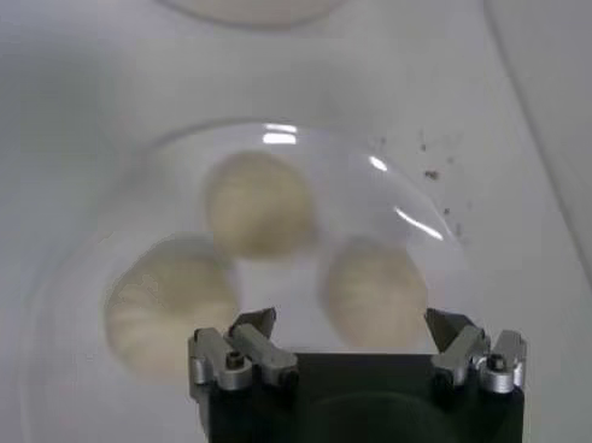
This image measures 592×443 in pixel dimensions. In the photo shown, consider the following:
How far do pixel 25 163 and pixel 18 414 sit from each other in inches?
6.57

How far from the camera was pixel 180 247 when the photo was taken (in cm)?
29.4

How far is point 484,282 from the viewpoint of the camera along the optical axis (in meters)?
0.348

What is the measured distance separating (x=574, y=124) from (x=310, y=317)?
0.334 m

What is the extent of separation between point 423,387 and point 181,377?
18.0 centimetres

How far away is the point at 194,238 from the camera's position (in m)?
0.299

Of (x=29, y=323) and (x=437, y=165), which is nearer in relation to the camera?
(x=29, y=323)

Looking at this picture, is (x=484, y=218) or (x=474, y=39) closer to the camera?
(x=484, y=218)

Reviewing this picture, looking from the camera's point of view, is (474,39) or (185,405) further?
(474,39)

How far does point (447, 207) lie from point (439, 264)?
0.214 ft

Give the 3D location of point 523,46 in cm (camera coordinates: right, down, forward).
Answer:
(26.0, -20.0, 43.3)

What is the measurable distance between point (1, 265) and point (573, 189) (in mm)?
499

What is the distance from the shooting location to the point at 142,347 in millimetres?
269

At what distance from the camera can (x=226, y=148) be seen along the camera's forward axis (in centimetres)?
31.3

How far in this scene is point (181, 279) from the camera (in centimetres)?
28.8

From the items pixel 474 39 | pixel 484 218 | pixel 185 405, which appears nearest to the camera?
pixel 185 405

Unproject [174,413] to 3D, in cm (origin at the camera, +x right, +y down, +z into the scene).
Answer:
(-7.7, 12.3, 26.2)

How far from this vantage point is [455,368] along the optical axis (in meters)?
0.143

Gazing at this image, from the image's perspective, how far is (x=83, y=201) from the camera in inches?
11.84

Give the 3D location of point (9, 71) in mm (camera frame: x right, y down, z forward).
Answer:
(-216, -113, 323)

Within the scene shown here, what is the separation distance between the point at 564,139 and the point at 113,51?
17.33 inches

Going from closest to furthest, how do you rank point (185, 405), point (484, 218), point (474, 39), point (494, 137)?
point (185, 405) < point (484, 218) < point (494, 137) < point (474, 39)

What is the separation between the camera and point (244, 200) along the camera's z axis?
0.315 metres
